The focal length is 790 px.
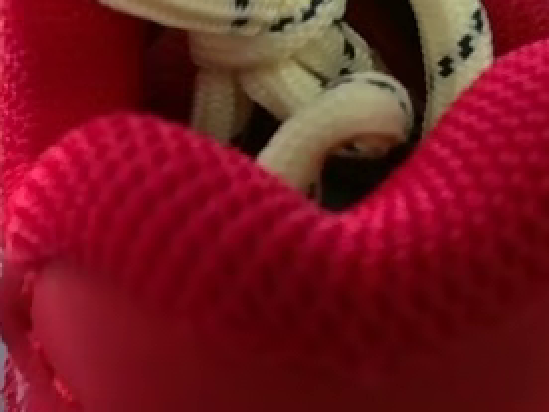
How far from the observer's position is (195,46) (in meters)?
0.064

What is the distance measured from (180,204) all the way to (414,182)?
0.057ft

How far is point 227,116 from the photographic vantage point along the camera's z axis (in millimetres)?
67

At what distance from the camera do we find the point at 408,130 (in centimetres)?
6.6

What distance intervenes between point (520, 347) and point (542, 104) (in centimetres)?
1.7

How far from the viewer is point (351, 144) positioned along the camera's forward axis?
65 millimetres

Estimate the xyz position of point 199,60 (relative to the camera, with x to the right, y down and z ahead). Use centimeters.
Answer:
(-0.6, -1.2, 6.5)

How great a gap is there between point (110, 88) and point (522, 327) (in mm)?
35

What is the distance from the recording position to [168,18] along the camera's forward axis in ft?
0.200

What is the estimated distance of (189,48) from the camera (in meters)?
0.065

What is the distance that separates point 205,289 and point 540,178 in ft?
0.080

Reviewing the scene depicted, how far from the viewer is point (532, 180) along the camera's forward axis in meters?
0.056

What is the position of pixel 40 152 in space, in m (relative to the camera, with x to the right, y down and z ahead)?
(-0.018, -0.004, 0.059)

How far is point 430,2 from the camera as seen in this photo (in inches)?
2.67

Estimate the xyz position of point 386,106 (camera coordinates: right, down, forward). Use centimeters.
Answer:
(0.9, -0.8, 6.5)

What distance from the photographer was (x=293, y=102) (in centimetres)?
6.6
